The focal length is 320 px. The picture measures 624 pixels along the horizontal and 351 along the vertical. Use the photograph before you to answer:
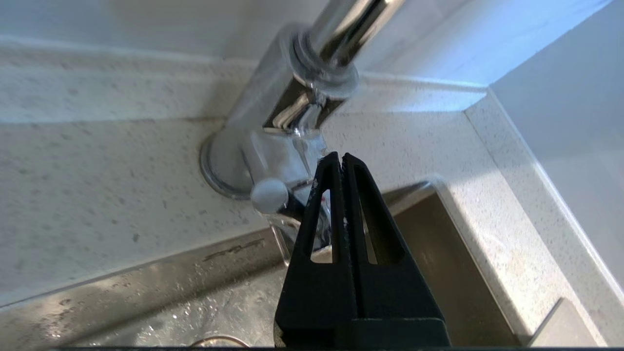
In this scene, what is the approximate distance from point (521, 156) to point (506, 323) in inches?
9.87

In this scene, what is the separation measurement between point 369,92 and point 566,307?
0.381 m

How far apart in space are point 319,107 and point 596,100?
1.446 ft

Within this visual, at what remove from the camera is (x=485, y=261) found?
0.363 meters

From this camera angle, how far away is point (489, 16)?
298 mm

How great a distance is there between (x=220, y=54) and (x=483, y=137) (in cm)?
44.2

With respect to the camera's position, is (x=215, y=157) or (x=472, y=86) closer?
(x=215, y=157)

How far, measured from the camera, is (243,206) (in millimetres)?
230

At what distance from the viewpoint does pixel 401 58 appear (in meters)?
0.314

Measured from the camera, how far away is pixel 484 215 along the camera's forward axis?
1.333 ft

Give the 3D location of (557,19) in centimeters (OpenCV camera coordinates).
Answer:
(27.7, -18.2, 35.3)

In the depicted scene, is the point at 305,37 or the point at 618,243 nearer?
the point at 305,37

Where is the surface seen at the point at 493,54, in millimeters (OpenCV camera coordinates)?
(220, -153, 381)

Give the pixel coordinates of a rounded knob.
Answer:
[268, 194]

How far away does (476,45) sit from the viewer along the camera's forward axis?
13.45 inches

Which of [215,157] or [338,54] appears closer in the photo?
[338,54]

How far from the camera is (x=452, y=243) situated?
37.7cm

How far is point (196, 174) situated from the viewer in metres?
0.217
